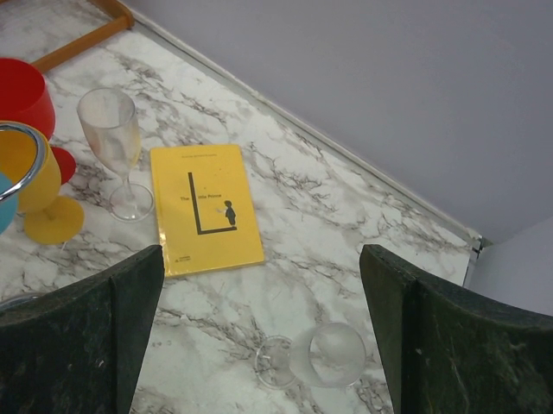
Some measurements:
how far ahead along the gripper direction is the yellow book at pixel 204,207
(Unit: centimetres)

I'd say 25.9 centimetres.

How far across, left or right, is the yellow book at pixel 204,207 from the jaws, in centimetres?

10.4 centimetres to the left or so.

